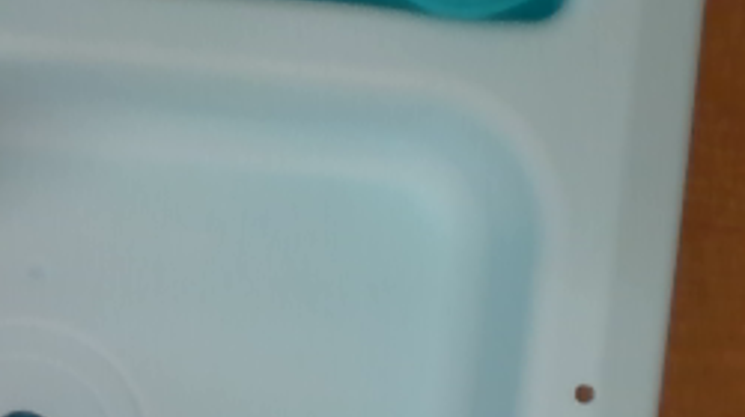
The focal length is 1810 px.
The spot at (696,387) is 0mm above the table.
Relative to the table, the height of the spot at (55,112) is 38mm.
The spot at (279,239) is 35mm above the table.
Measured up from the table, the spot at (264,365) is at 35mm.
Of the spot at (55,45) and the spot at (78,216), the spot at (78,216) is lower.
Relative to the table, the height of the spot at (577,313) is 97mm.
